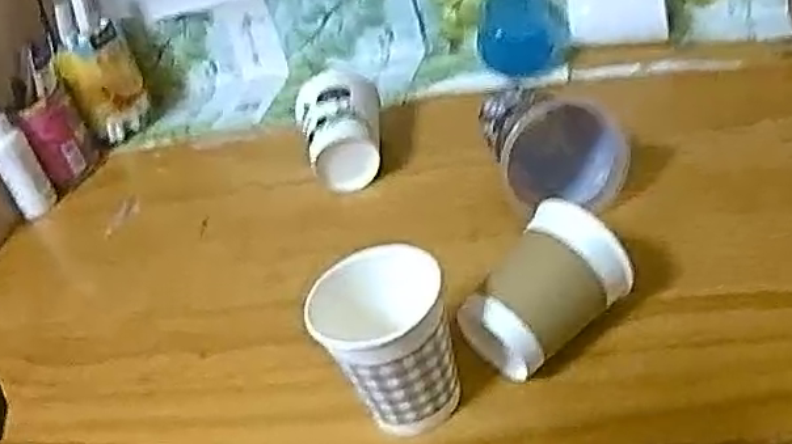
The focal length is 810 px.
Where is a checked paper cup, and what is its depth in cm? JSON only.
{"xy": [391, 339], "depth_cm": 37.5}
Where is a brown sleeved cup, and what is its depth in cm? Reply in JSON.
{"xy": [550, 300], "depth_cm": 42.3}
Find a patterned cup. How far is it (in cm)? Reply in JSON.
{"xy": [556, 147], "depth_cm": 53.8}
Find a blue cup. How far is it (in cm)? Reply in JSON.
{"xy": [522, 33], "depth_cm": 68.2}
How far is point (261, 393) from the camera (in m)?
0.48
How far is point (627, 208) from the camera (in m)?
0.54
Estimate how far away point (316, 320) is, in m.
0.40
